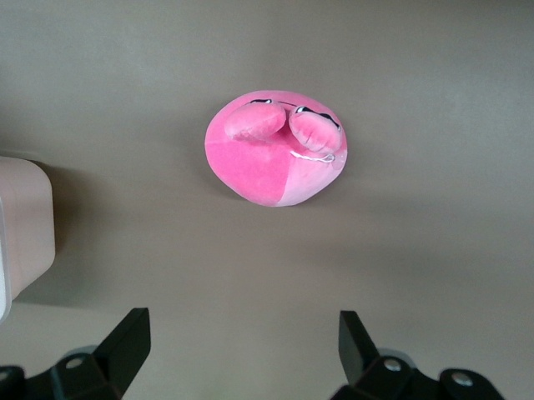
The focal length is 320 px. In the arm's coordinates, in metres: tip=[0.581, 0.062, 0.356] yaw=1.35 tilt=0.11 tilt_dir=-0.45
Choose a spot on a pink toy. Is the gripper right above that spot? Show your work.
Pink toy: at (275, 143)
Spot straight below the gripper: (263, 204)
Error right in the image: about 0.016 m
Error up in the image: about 0.078 m
Image right, in the arm's axes = (cos(yaw), sin(yaw)) = (cos(1.35), sin(1.35)) = (0.219, 0.976)
Image up, in the arm's axes = (-sin(yaw), cos(yaw)) = (-0.976, 0.219)
Move = error right * image right + error up * image up = 0.016 * (0.219, 0.976) + 0.078 * (-0.976, 0.219) = (-0.073, 0.033) m
Goal = tip + move = (0.581, 0.062) + (-0.073, 0.033) = (0.508, 0.095) m
Distance to move = sqrt((-0.073)^2 + 0.033^2) = 0.080 m
Lined up (within 0.02 m)? 0.080 >= 0.02, so no
